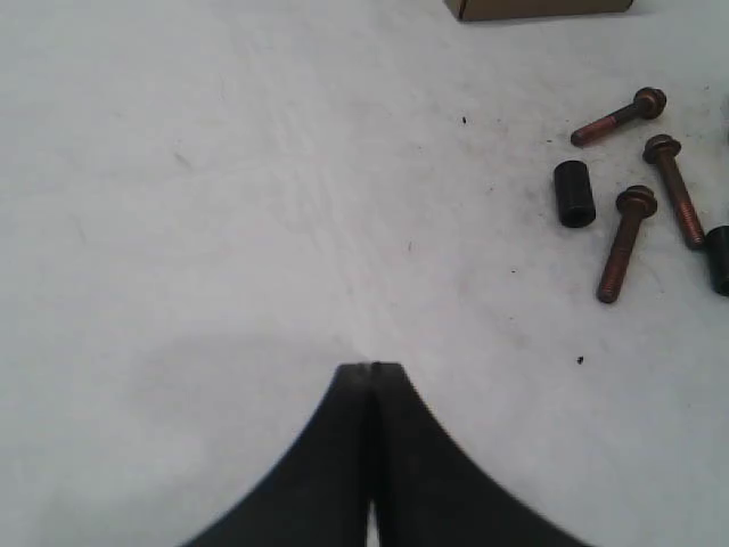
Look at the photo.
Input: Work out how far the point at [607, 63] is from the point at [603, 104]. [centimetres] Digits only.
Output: 4.8
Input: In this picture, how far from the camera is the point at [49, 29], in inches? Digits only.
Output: 12.9
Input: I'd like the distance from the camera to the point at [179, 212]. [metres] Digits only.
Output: 0.267
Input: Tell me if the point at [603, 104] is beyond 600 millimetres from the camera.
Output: no
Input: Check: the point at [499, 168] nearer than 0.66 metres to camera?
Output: yes
